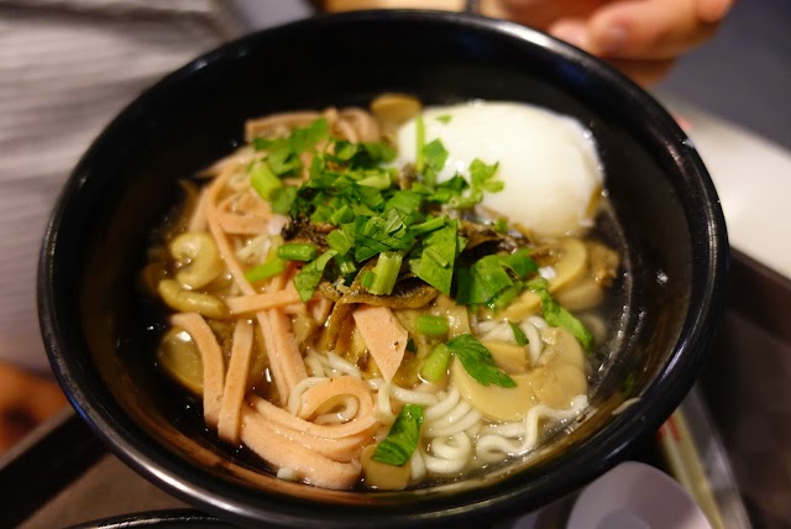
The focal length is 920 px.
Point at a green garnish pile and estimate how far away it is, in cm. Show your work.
Pixel: (396, 242)
Endpoints: (257, 139), (588, 349)
Size in the image = √((588 − 257)² + (349 − 139)²) = 392 px
Actual size ≈ 10.8 cm
Depth = focal length × actual size / size in the image = 920 × 10.8 / 392 = 25.3 cm
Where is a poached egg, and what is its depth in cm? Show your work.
Pixel: (520, 156)
Endpoints: (412, 119), (597, 195)
Size in the image = √((597 − 412)² + (195 − 119)²) = 200 px
Actual size ≈ 6.2 cm
Depth = focal length × actual size / size in the image = 920 × 6.2 / 200 = 28.5 cm
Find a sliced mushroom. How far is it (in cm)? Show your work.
Pixel: (532, 383)
Endpoints: (469, 402), (583, 362)
Size in the image = √((583 − 469)² + (402 − 362)²) = 121 px
Actual size ≈ 3.2 cm
Depth = focal length × actual size / size in the image = 920 × 3.2 / 121 = 24.3 cm
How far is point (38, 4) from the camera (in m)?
0.322
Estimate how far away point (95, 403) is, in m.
0.210
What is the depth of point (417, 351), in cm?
24.5
